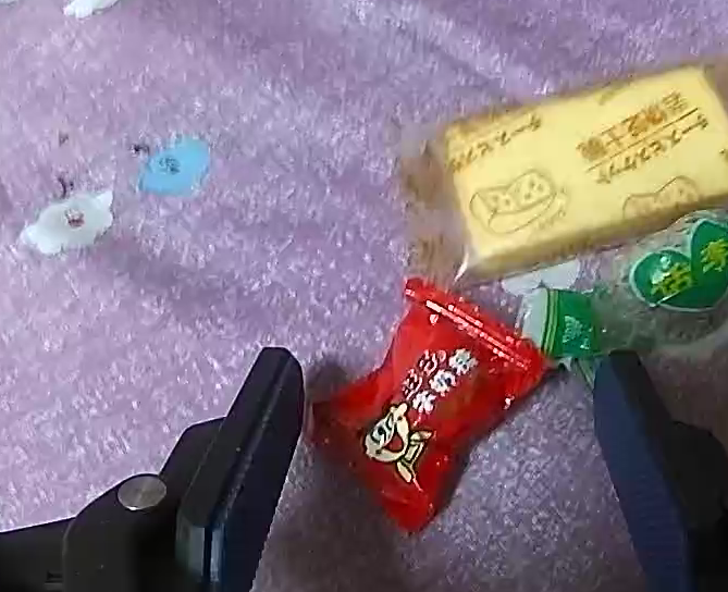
1. Depth-wise, which is further back, the red candy at [427, 417] or the point at [123, 174]?
The point at [123, 174]
2. The point at [486, 245] is how far from the camera?
5.3 inches
3. Depth to the point at [519, 152], please.
5.5 inches
4. How far is the point at [656, 421] from me, looking through this camera?
3.7 inches
5. What's the range from the camera to the point at [625, 581]?
4.3 inches
